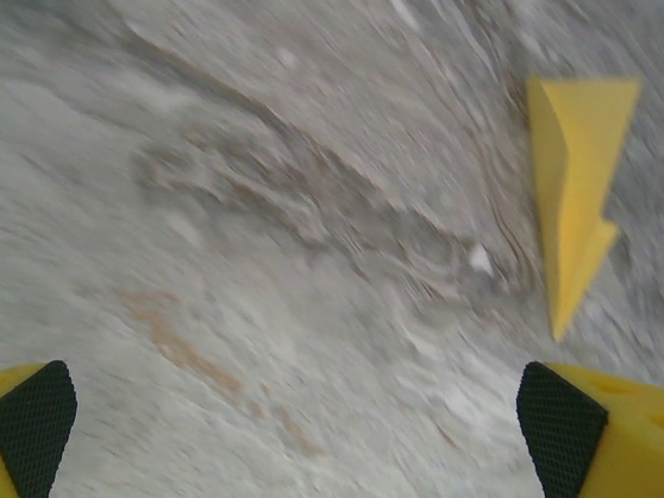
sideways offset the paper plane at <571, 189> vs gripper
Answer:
The off-center distance of the paper plane at <571, 189> from the gripper centerline is 19.4 centimeters right.
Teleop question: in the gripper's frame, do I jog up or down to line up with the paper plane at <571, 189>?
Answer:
For pointing at the paper plane at <571, 189>, the required vertical shift in the gripper frame is down.
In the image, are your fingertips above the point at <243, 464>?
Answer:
Yes.
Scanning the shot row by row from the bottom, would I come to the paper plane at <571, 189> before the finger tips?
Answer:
No.
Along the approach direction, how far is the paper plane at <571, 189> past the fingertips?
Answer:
Along the gripper's pointing direction, the paper plane at <571, 189> lies ahead of the fingertips by 23.4 centimeters.
